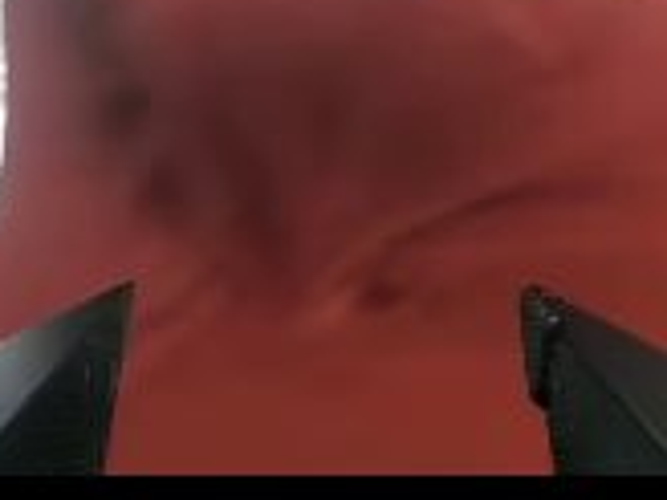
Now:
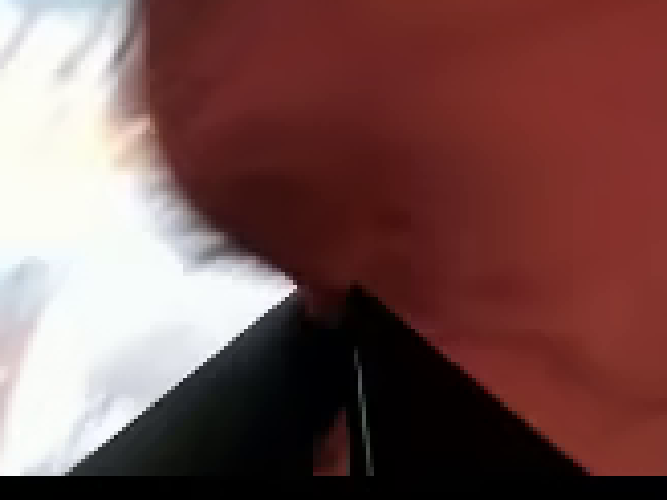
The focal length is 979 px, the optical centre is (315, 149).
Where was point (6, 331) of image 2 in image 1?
out of view
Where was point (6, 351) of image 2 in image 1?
out of view
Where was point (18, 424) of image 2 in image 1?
out of view
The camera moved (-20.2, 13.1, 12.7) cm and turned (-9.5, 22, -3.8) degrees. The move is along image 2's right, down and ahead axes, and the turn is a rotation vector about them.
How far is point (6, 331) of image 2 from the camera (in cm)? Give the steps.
Match in image 1: out of view, so can't triangulate
Depth ≈ 16.5 cm
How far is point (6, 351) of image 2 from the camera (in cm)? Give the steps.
Match in image 1: out of view, so can't triangulate
Depth ≈ 16.7 cm
